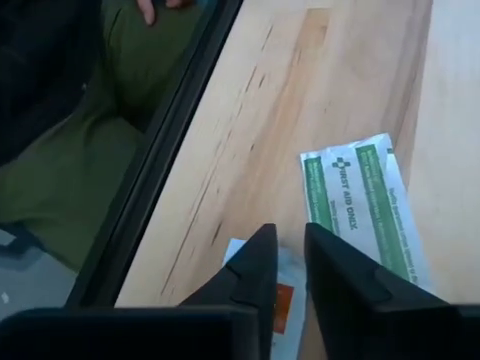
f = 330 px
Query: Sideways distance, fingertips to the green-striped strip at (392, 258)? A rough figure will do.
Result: 3 cm to the right
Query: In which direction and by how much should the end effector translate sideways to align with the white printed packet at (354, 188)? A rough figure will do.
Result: 2 cm to the right
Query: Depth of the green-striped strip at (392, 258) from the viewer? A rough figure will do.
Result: approx. 10 cm
